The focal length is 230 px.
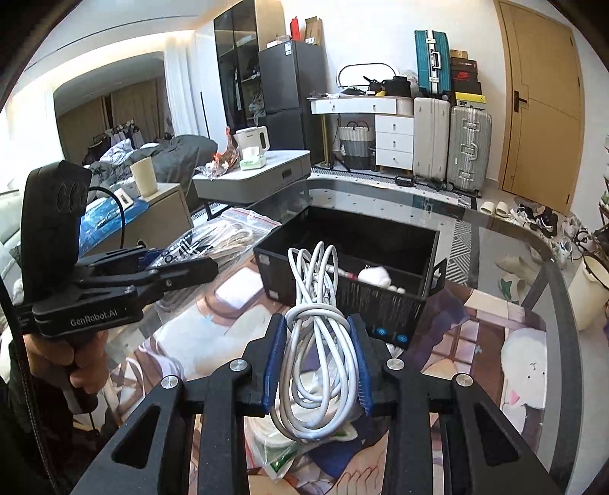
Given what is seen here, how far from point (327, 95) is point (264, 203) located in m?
1.906

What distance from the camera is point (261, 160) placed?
3.779 feet

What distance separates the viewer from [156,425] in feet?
0.159

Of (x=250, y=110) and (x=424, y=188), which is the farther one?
(x=250, y=110)

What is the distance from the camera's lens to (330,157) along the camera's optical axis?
2.336 meters

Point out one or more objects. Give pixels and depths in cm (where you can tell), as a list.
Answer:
- coiled white cable (316, 342)
- printed mat (495, 323): 21.3 cm
- black open box (381, 304): 19.0 cm

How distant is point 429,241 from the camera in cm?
25.3

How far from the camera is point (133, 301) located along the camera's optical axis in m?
0.099

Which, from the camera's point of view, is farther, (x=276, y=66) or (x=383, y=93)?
(x=276, y=66)

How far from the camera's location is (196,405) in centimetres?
6.2

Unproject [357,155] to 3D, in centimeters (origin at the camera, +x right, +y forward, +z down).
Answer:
(39.6, 203.9, -103.2)

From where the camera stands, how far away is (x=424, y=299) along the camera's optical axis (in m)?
0.166

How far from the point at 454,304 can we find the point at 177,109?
3.863m

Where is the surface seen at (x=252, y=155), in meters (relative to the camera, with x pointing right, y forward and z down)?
(-0.339, 1.131, -0.585)

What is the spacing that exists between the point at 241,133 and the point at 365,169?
1.292 metres

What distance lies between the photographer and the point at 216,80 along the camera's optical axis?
7.131 feet

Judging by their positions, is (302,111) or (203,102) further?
(203,102)

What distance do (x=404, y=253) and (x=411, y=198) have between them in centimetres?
30.6
